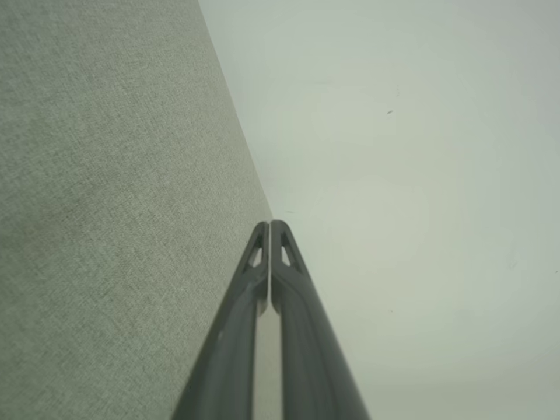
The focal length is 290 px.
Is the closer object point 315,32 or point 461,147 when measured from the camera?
point 315,32

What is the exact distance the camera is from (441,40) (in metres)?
0.514

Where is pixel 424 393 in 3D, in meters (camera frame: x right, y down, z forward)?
(0.518, 0.658, 0.992)

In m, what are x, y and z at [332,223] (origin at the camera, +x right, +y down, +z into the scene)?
(0.123, 0.031, 0.685)

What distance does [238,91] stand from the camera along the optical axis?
0.556 meters

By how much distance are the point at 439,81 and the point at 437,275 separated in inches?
18.63

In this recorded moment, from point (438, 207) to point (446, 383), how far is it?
70.9 cm

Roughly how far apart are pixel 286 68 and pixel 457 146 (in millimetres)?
381

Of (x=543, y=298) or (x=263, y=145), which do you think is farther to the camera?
(x=543, y=298)

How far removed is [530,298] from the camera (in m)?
0.763

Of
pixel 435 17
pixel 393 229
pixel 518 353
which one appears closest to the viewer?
pixel 435 17

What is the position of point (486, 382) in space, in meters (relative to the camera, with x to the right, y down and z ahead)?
(0.632, 0.530, 0.847)

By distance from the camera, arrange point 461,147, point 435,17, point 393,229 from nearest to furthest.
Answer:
1. point 435,17
2. point 461,147
3. point 393,229

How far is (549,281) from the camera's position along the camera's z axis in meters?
0.696

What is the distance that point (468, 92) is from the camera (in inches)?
21.60

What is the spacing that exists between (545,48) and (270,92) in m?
0.469

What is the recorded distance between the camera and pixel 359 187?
642 millimetres

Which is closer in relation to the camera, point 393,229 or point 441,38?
point 441,38

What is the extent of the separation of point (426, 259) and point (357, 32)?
54.0 cm

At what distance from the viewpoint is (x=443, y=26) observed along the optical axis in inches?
19.85

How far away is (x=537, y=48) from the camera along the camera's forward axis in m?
0.483

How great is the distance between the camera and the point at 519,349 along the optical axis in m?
0.794

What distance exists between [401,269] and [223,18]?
68.7cm
